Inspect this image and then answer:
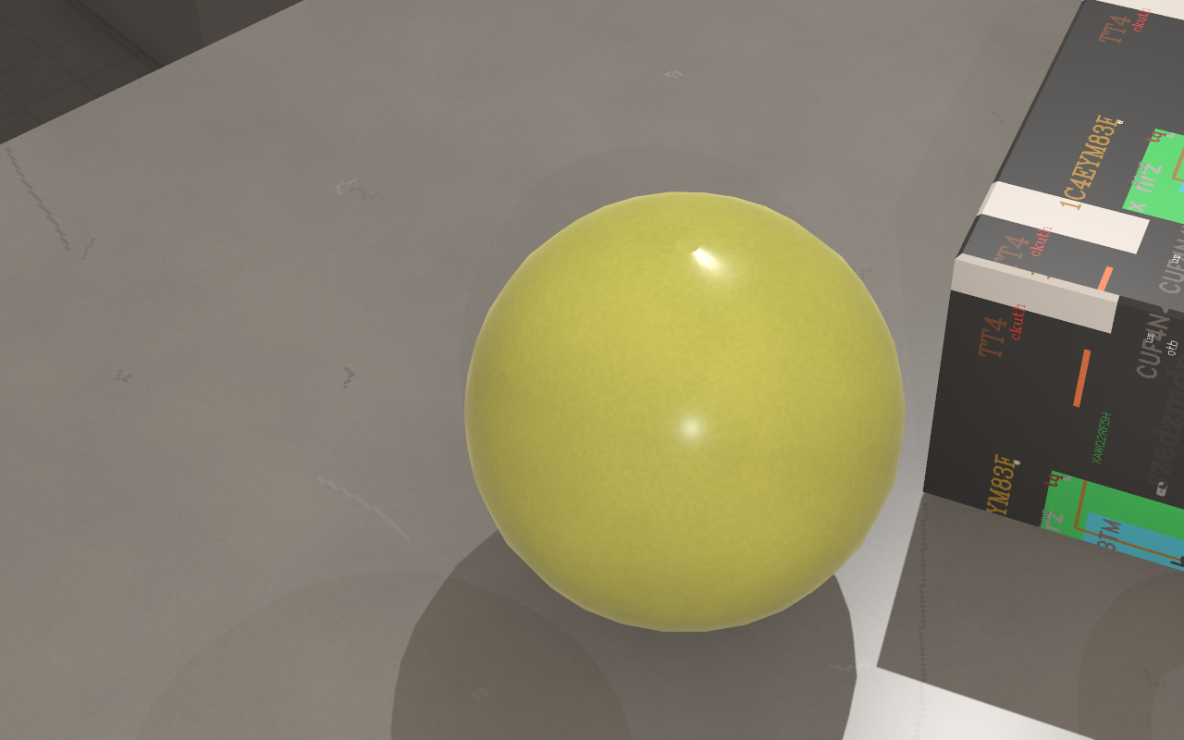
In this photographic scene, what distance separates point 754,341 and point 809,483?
0.021m

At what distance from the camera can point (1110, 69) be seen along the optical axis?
13.88 inches

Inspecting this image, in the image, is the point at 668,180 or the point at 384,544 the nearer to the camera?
the point at 384,544

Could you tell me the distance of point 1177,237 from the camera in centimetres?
32.2

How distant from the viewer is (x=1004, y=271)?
31.8cm

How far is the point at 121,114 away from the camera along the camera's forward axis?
43.5 cm

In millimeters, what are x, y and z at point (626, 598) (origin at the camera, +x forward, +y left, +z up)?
(306, -5, -33)

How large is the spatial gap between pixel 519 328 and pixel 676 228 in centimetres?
2.7

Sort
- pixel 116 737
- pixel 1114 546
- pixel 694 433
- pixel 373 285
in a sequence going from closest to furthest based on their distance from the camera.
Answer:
pixel 694 433 < pixel 116 737 < pixel 1114 546 < pixel 373 285

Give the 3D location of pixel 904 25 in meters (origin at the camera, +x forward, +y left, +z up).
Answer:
(0.454, -0.067, 0.073)

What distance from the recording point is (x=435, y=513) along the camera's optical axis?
0.355 meters

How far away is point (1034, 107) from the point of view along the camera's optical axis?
13.60 inches

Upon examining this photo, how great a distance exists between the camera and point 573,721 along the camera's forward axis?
1.063 ft

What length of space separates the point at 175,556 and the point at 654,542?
0.306 feet

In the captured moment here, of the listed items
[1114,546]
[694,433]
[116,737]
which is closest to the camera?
[694,433]

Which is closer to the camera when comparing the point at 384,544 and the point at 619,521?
the point at 619,521

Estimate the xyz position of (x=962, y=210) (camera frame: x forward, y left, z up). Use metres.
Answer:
(0.410, -0.071, 0.031)

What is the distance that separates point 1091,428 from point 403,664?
0.371 ft

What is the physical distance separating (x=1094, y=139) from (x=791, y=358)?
0.077m

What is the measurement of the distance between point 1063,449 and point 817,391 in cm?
6.0

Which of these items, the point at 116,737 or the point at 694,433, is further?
the point at 116,737

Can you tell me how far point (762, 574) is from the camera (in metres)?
0.302

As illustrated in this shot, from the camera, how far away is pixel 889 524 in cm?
35.2
